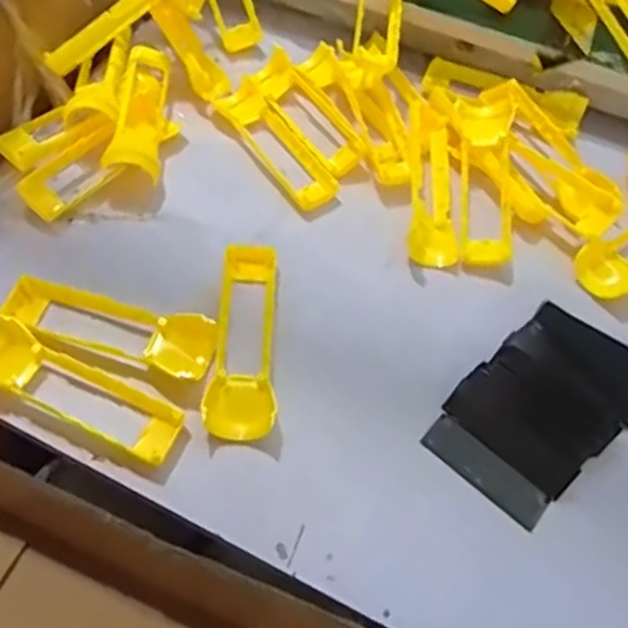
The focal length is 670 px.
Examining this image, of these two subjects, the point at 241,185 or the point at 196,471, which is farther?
the point at 241,185

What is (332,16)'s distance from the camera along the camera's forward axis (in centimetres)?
74.1

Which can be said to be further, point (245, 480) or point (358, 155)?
point (358, 155)

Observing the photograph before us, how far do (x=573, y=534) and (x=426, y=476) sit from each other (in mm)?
108

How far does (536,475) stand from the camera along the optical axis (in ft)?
1.640

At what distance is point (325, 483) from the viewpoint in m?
0.485

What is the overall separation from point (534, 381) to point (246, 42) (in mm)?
465

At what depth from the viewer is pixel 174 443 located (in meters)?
0.479

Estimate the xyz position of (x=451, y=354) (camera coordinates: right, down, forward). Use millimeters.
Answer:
(108, 31, 546)

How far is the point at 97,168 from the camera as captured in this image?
604 mm

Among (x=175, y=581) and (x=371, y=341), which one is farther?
(x=371, y=341)

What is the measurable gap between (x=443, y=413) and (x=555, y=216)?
0.233 meters

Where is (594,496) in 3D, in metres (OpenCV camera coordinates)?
(0.201, 0.130, 0.514)

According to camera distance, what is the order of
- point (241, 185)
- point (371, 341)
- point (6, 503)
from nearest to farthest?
point (6, 503)
point (371, 341)
point (241, 185)

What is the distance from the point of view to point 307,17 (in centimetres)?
76.0

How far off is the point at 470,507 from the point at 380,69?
0.411m

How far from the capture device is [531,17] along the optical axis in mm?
699

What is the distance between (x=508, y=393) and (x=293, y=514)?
183mm

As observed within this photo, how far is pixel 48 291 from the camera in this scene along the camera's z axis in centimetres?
52.4

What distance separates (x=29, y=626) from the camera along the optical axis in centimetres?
45.1

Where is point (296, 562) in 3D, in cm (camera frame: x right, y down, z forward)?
(-1.2, 16.1, 45.2)

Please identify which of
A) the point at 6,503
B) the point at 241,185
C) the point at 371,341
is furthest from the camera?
the point at 241,185

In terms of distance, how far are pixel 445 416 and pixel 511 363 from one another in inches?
2.58
